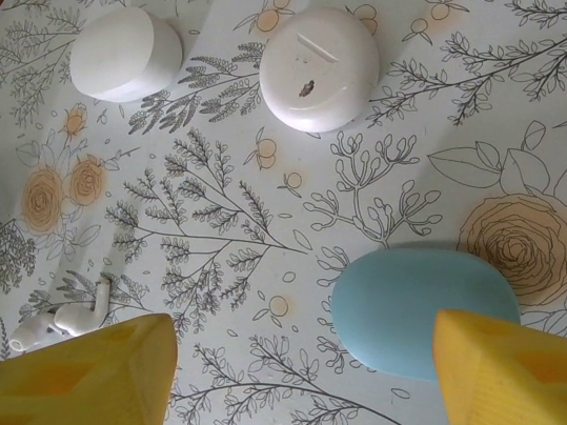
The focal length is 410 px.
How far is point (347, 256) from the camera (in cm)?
16.7
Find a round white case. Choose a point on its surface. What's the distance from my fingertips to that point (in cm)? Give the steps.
Where the fingertips would meet: at (304, 332), depth ~ 9.3 cm
Round white case: at (318, 67), depth ~ 15.5 cm
Ahead = object depth - fingertip depth = 15.5 - 9.3 = 6.2 cm
Right of the fingertips ~ 0.6 cm
Down from the fingertips ~ -7.6 cm
Total distance = sqrt(ahead**2 + right**2 + down**2) = sqrt(6.2**2 + 0.6**2 + (-7.6)**2) = 9.8 cm
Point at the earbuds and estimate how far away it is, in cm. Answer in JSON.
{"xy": [63, 320], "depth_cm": 20.8}
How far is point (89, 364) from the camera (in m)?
0.070
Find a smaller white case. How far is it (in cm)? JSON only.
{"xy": [126, 53], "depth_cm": 19.3}
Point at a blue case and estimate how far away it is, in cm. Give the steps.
Position in the image: (423, 312)
Edges: (349, 352), (483, 260)
Size in pixels = sqrt((483 - 349)**2 + (352 - 260)**2) = 163 px
Real size ~ 5.4 cm
Distance = focal length * real size / size in pixels = 410 * 5.4 / 163 = 13.6 cm
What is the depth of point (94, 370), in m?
0.067
